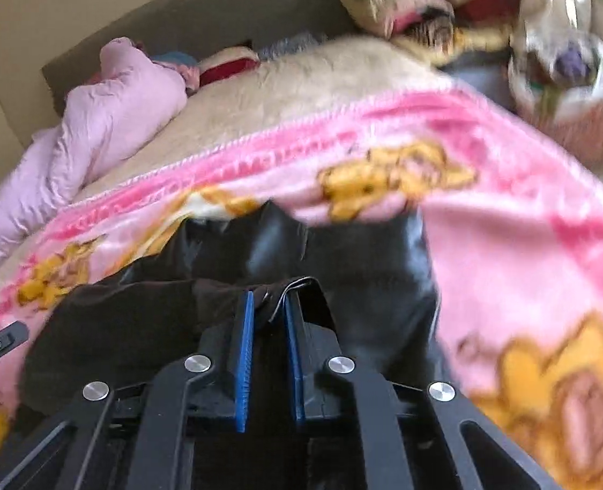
Taking 1200 millimeters as the threshold, is pixel (x=6, y=89) beyond it from the camera? (yes/no)

Yes.

Does pixel (x=254, y=277) or pixel (x=373, y=184) sit farther from the camera?

Pixel (x=373, y=184).

what is distance of pixel (x=191, y=71) to the camera

1329 millimeters.

Is it pixel (x=241, y=201) or pixel (x=20, y=132) that's farther from the camera?

Pixel (x=20, y=132).

the depth at pixel (x=380, y=148)?

493 millimeters.

what is distance between pixel (x=6, y=89) and pixel (x=373, y=184)

3052 millimeters.

